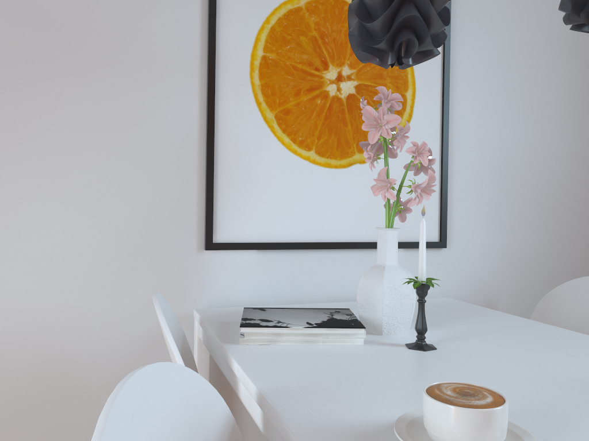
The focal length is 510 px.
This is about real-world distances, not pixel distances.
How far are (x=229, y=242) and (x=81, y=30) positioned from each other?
0.69 m

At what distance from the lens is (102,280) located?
1.37 m

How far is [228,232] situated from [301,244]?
223mm

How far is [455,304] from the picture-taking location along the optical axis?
155 cm

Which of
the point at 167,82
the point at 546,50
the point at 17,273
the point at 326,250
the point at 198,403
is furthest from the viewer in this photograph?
the point at 546,50

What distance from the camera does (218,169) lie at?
4.76ft

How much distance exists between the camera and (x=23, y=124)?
1306mm

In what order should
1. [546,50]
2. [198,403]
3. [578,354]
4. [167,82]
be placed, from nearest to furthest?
[198,403]
[578,354]
[167,82]
[546,50]

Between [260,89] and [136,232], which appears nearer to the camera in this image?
[136,232]

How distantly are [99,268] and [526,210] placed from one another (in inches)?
56.3

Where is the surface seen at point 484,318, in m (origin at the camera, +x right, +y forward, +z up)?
(0.54, 1.35, -0.27)

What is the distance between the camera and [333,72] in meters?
1.56

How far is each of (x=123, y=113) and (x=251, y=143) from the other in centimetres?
36

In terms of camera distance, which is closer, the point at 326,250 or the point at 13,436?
the point at 13,436

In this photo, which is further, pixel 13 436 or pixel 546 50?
pixel 546 50

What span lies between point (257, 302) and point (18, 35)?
3.14 ft

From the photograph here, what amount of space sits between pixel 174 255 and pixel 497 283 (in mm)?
1110

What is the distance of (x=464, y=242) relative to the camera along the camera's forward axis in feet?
5.66

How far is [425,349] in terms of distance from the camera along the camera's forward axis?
102cm

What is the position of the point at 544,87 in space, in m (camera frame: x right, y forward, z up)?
(0.95, 1.82, 0.46)

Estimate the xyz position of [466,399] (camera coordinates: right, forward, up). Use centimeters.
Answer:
(21, 58, -21)

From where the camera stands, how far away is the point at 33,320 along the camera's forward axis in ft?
4.32

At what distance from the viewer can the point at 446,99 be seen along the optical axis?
1.68 metres
